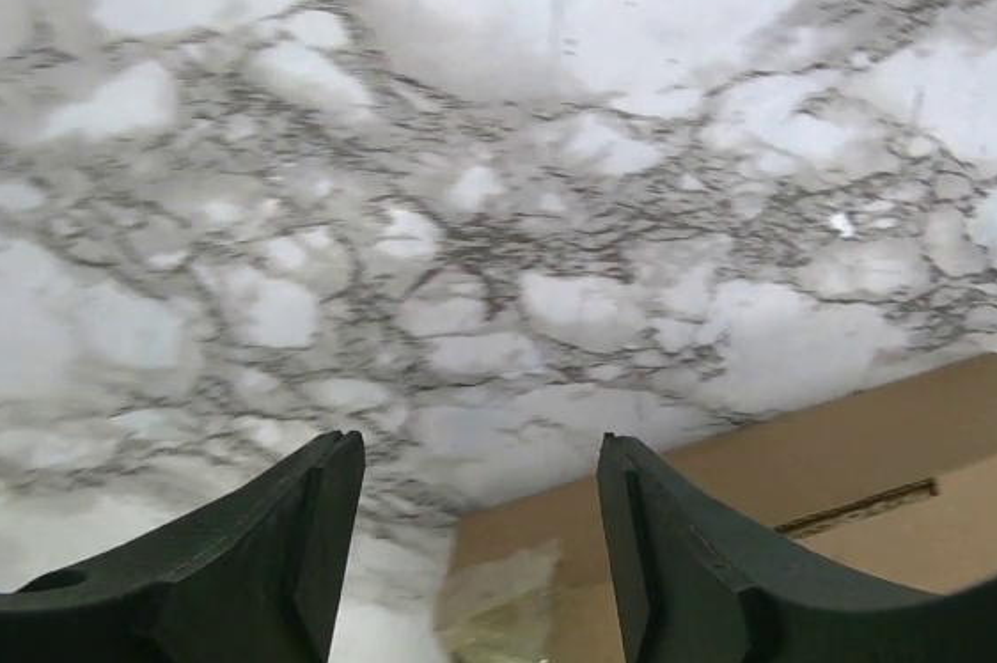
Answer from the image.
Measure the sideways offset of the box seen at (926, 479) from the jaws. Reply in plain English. 10.5 cm to the right to line up with the box seen at (926, 479).
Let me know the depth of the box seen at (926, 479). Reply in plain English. I'd say 16.2 cm.
